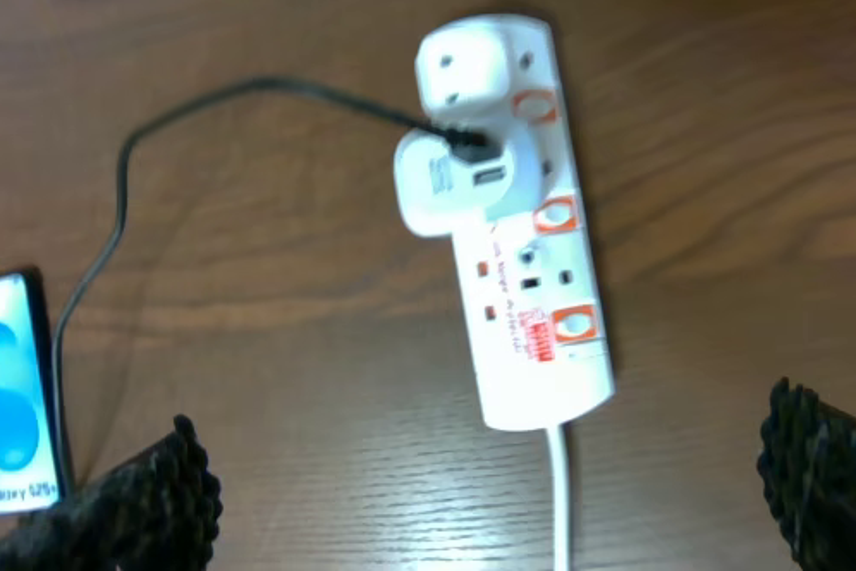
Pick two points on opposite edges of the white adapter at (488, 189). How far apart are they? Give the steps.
Actual size ~ 20.7 cm
Edges: (458, 21), (531, 429)
Apparent size = sqrt((531 - 458)**2 + (429 - 21)**2) = 414 px
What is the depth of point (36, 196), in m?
0.379
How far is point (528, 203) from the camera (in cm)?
25.0
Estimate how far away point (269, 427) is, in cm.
33.6
